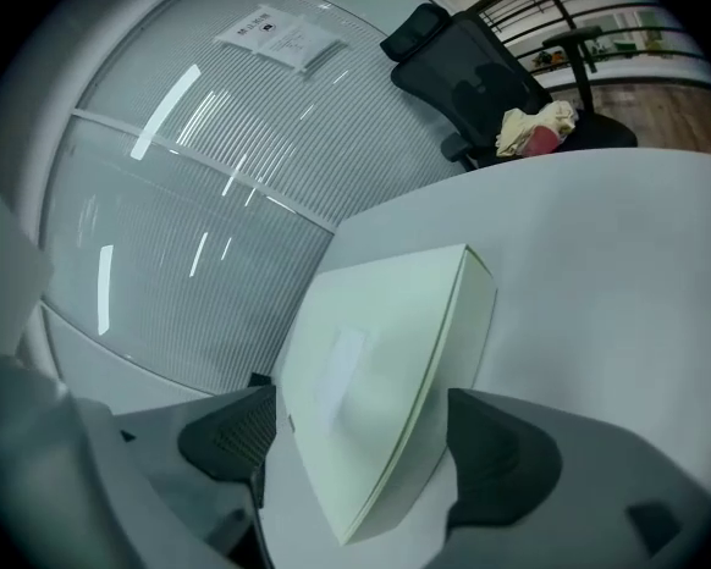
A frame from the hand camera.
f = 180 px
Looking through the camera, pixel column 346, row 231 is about 600 millimetres away.
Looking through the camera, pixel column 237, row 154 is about 535 millimetres away.
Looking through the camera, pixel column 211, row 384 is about 734 millimetres away.
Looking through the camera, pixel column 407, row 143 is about 717 millimetres away.
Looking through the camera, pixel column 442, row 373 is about 98 millimetres away.
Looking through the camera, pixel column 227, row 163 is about 531 millimetres away.
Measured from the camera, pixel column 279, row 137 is 564 millimetres away.
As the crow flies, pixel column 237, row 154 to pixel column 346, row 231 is 505 millimetres.
